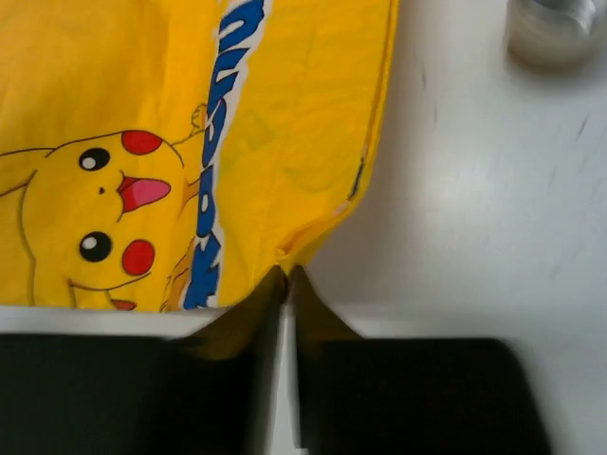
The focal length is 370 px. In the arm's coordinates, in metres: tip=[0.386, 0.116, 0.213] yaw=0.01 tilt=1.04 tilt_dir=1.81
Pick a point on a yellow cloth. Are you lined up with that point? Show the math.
Yellow cloth: pixel (119, 89)
Spot straight below the gripper: (374, 273)
Error right in the picture ~ -0.189 m
Error up in the picture ~ 0.152 m
Picture right, in the arm's axes = (cos(yaw), sin(yaw)) = (cos(0.01), sin(0.01)) = (1.000, 0.010)
Picture up, in the arm's axes = (-sin(yaw), cos(yaw)) = (-0.010, 1.000)
Move = error right * picture right + error up * picture up = -0.189 * (1.000, 0.010) + 0.152 * (-0.010, 1.000) = (-0.191, 0.150) m
Goal = tip + move = (0.386, 0.116) + (-0.191, 0.150) = (0.195, 0.266) m
Length of the move = sqrt((-0.191)**2 + 0.150**2) = 0.243 m
Lined up (within 0.02 m)? 0.243 >= 0.02, so no
